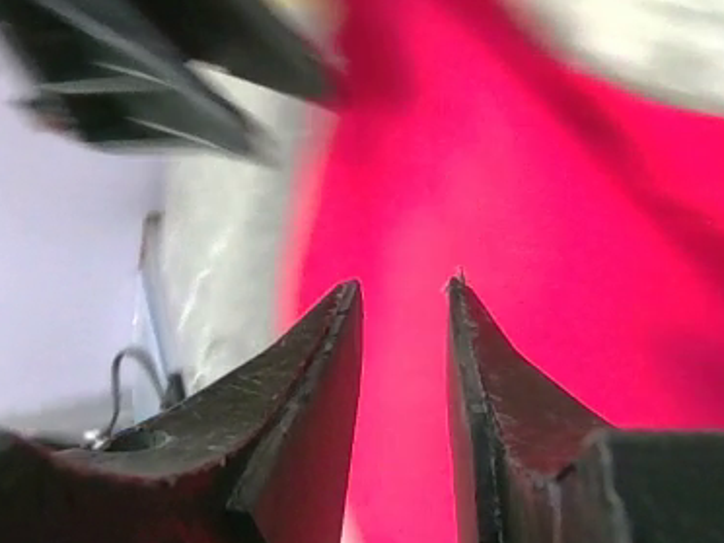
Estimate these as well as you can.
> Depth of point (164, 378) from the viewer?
78.3 centimetres
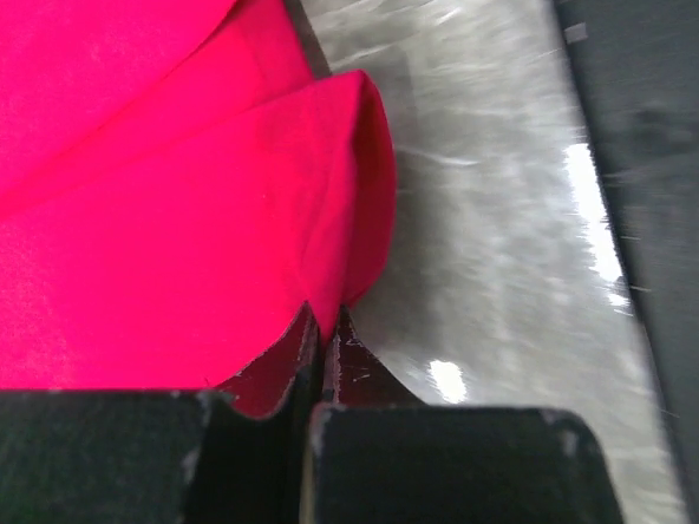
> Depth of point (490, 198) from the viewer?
13.9 centimetres
